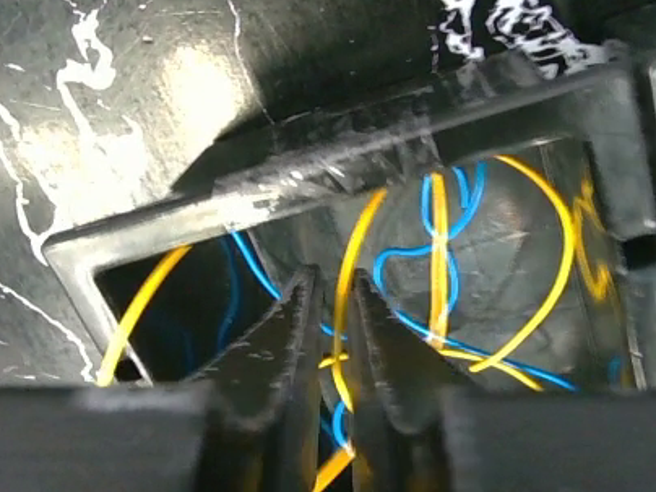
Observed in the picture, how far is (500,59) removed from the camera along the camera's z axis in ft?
0.54

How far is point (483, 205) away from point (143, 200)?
0.11m

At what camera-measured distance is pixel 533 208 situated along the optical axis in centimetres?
19.5

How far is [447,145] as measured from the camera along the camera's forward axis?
0.11m

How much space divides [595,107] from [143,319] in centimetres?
10.5

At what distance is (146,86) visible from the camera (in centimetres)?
19.7

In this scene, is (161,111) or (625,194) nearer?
(625,194)

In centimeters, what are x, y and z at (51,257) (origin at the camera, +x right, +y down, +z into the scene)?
(-5.8, 0.2, 13.6)

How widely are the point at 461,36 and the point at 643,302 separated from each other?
0.09 metres

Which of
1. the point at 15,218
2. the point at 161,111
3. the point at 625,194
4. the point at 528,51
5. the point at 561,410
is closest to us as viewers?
the point at 561,410

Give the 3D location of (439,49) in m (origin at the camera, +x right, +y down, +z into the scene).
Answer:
(0.032, -0.056, 0.178)

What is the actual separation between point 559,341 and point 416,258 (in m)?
0.06

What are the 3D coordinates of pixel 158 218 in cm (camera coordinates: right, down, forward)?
(-3.4, -0.6, 12.8)

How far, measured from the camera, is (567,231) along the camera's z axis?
0.19 meters

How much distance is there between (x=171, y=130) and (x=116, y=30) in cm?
3.4

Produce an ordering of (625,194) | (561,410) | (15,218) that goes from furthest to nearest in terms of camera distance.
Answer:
(15,218) > (625,194) > (561,410)

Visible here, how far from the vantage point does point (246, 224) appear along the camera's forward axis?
12.4 cm

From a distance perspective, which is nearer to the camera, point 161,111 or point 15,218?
point 161,111

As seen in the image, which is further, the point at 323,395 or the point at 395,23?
the point at 323,395

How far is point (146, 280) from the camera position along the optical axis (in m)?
0.15

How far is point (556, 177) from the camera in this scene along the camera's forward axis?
7.29 inches

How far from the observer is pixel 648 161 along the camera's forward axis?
4.15 inches

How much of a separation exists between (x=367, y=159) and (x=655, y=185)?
5.0cm
